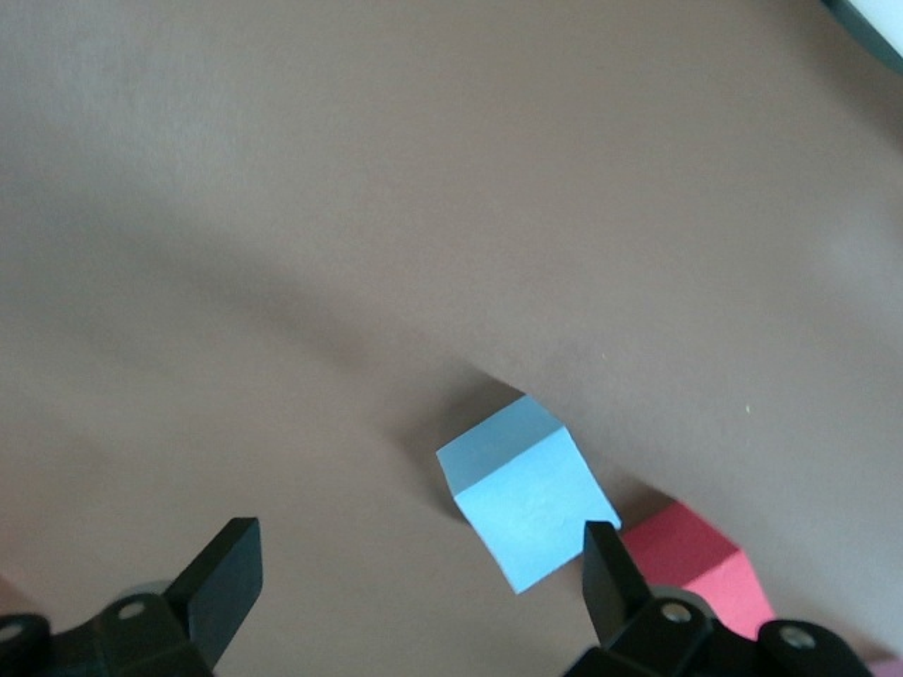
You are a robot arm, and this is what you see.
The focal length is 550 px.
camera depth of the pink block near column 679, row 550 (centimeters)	29.7
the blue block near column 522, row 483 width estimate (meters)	0.058
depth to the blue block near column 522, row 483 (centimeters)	24.7
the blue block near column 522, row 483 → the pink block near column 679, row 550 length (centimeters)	11.6
